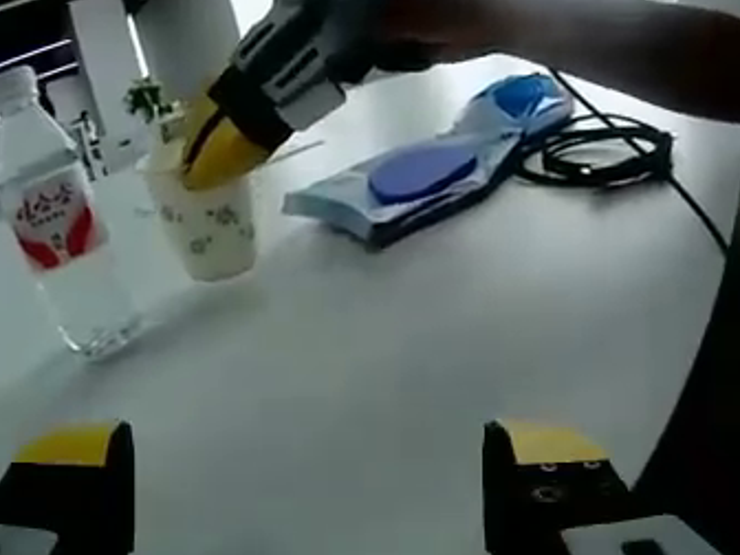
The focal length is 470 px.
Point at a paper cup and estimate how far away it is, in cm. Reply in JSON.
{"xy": [208, 225], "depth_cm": 27.7}
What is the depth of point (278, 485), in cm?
14.2
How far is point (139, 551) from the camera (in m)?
0.119
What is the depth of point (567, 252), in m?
0.234
